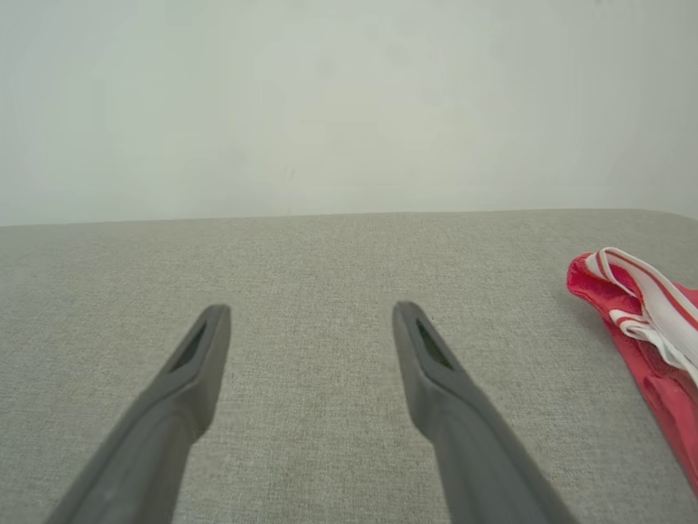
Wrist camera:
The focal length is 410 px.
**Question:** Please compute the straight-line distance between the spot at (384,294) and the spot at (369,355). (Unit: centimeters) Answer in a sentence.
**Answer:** My estimate is 6.4 cm.

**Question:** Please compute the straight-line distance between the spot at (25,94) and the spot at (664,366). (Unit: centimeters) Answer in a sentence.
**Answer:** My estimate is 79.6 cm.

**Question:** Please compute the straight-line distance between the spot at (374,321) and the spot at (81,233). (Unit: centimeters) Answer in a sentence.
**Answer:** My estimate is 36.7 cm.

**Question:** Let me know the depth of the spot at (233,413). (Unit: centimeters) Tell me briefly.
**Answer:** 21.6 cm or so.

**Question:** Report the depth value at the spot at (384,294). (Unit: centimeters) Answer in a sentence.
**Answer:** I'd say 30.2 cm.

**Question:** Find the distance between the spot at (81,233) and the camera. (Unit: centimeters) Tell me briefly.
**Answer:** Approximately 44.6 cm.

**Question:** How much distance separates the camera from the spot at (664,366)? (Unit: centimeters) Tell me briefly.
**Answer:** 22.2 cm, roughly.

